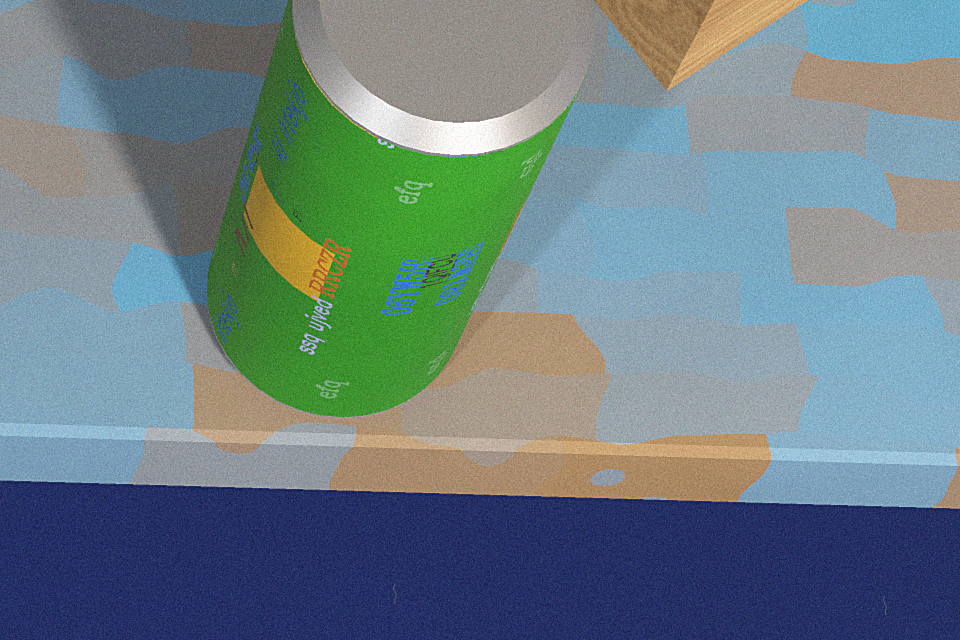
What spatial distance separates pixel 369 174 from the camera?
0.625m

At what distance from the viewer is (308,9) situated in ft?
2.019

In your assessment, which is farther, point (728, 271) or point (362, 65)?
point (728, 271)

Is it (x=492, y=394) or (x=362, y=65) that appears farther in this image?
(x=492, y=394)

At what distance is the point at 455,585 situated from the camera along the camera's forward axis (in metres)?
1.589

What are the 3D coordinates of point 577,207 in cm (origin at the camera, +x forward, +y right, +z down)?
(75.9, 2.1, -2.4)

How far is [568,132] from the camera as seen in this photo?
30.15 inches

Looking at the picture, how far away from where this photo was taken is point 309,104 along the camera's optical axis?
2.037ft

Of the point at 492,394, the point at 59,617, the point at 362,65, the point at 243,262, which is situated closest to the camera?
the point at 362,65

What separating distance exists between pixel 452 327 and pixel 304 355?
0.096ft

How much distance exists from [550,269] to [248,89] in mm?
74

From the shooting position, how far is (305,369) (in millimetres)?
706

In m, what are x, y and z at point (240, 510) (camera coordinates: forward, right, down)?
(1.583, -0.105, 0.084)

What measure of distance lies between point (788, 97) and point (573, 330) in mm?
76

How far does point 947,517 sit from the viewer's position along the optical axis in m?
1.646

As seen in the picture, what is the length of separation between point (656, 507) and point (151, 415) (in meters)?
0.911

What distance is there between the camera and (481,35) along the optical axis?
2.027 feet
